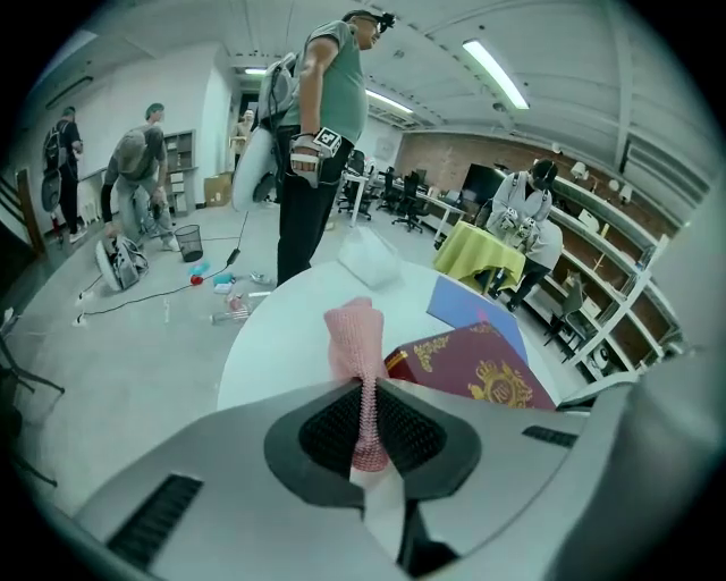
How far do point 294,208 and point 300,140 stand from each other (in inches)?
10.66

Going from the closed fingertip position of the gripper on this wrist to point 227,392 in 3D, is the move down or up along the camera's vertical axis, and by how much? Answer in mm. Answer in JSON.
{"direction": "down", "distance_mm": 31}

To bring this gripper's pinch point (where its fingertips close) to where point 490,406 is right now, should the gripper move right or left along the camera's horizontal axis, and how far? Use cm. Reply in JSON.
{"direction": "right", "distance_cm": 4.3}

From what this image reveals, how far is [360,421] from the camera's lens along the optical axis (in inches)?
3.70

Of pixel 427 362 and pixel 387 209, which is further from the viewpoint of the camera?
pixel 387 209

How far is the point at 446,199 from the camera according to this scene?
10.555 feet

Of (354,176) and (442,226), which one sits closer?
(354,176)

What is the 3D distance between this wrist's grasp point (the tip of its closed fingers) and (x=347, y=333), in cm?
3.4

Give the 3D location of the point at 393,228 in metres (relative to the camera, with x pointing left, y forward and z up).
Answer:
(-0.511, 3.119, 1.240)

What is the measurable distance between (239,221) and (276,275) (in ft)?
4.634

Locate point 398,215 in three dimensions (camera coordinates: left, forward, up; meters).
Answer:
(-0.787, 3.894, 1.908)

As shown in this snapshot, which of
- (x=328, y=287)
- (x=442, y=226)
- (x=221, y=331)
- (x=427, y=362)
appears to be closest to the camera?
(x=427, y=362)

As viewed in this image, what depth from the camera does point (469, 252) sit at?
1088 mm

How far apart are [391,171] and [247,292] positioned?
4.239 metres

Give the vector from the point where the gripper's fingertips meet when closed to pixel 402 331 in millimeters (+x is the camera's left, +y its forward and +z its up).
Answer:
(-39, 109, 3)

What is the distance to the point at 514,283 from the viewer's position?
1.086 meters

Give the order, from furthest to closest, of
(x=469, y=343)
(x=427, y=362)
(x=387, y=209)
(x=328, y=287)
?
(x=387, y=209), (x=328, y=287), (x=469, y=343), (x=427, y=362)

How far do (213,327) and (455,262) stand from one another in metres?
1.651

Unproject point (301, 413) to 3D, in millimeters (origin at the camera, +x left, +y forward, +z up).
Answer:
(27, 61, -51)

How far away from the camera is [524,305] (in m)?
2.096

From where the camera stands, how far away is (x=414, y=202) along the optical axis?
128.39 inches

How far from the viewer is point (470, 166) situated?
258.2cm

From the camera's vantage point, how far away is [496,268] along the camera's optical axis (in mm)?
1182

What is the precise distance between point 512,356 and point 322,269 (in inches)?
11.81

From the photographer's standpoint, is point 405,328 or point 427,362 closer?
point 427,362

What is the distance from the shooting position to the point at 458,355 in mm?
148

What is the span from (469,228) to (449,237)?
7.31 inches
